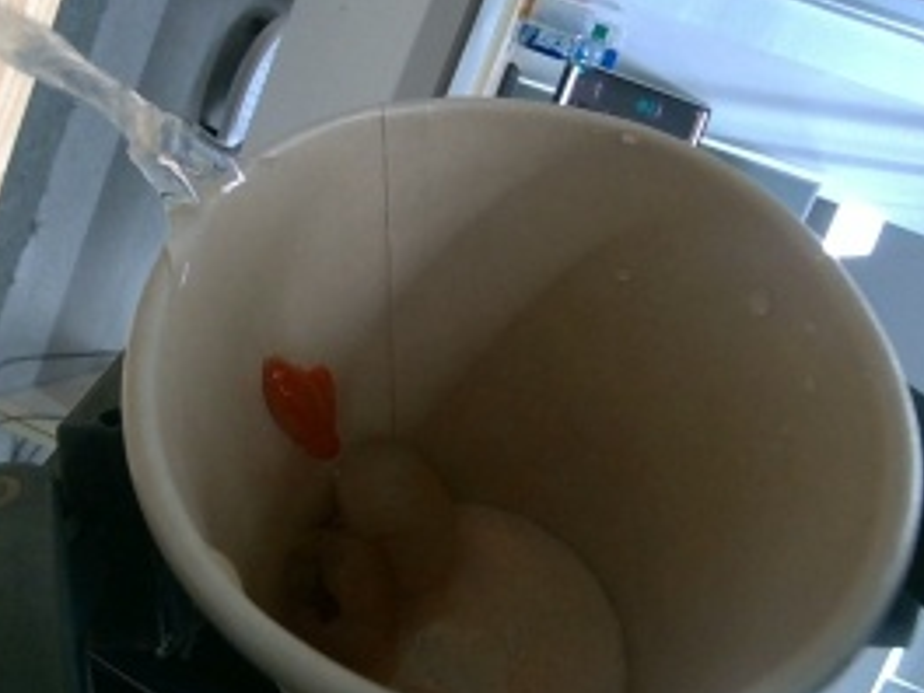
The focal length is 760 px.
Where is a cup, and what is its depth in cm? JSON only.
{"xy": [684, 358], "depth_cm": 10.0}
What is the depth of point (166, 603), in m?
0.08
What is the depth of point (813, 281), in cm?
8.2
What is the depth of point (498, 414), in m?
0.14
